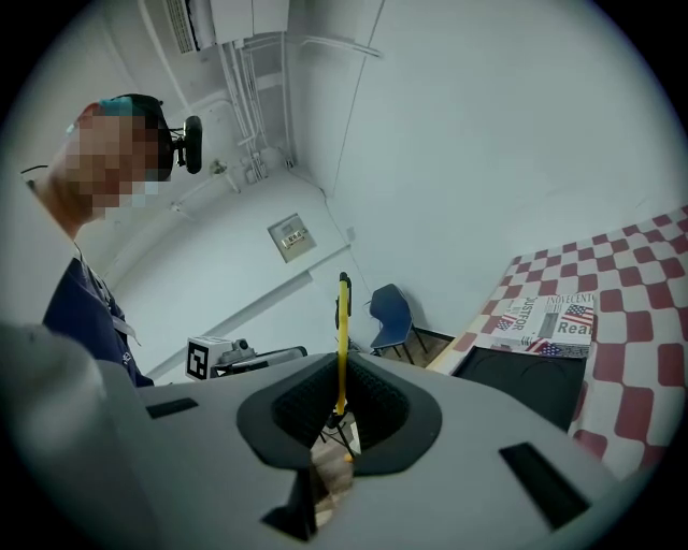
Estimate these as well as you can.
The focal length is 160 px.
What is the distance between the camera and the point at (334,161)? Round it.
5 ft
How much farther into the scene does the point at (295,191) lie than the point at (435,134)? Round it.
5 ft
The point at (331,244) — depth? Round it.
7 ft
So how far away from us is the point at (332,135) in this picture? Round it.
4 ft
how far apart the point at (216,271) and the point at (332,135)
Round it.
7 ft
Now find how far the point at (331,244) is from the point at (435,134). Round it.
6 ft
